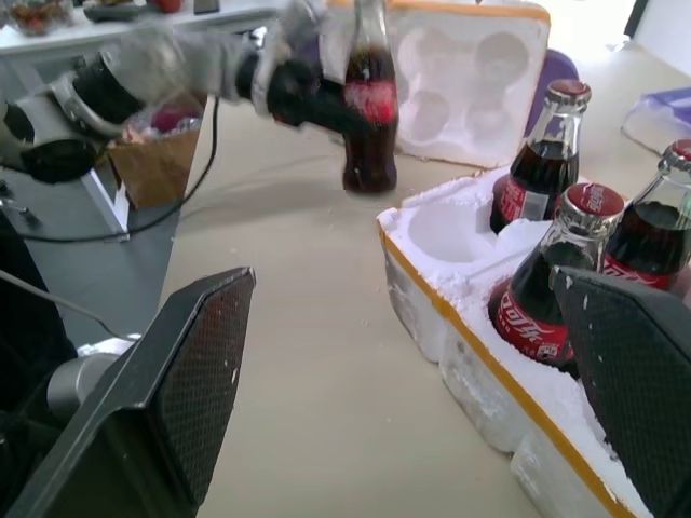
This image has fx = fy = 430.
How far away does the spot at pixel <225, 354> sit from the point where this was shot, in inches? roughly 3.1 inches
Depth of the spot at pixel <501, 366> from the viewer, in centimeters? roughly 22.9 centimeters
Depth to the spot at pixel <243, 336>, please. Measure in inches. roughly 3.6 inches
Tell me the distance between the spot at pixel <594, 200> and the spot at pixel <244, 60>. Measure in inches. roughly 12.8 inches
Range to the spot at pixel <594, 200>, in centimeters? roughly 20.1 centimeters
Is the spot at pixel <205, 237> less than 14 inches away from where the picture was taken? nope
